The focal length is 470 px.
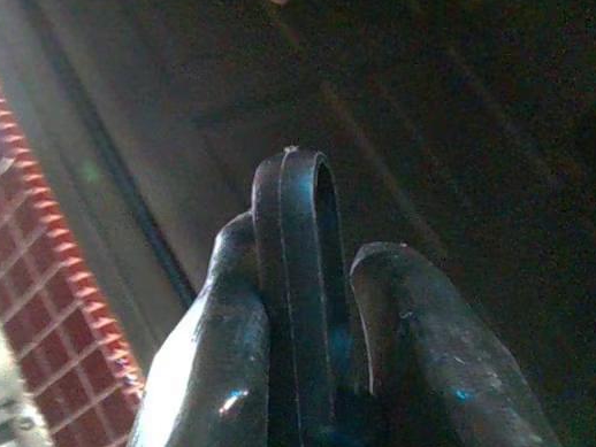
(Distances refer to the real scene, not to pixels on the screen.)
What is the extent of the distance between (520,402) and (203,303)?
44 mm

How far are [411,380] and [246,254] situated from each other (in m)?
0.03

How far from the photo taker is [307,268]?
69 mm

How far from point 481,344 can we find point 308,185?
3.3 cm

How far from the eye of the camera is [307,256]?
0.228 feet

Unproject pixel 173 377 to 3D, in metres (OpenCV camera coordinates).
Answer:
(-0.016, 0.020, 0.058)

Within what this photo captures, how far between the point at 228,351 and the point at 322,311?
0.62 inches

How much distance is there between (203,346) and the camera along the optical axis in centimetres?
6.1

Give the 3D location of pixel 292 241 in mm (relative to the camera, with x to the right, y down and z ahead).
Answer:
(-1, 3, 70)

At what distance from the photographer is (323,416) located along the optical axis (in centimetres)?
6.7

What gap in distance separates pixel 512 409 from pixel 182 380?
0.04m

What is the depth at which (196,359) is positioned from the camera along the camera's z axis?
0.194ft

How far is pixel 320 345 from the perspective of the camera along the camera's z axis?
6.8 cm

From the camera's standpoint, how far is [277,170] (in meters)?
0.07

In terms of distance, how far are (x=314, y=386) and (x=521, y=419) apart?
27mm

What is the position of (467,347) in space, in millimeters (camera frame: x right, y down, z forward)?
(22, 17, 62)

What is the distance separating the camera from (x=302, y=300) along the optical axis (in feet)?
0.23

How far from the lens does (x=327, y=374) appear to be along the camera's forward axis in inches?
2.69
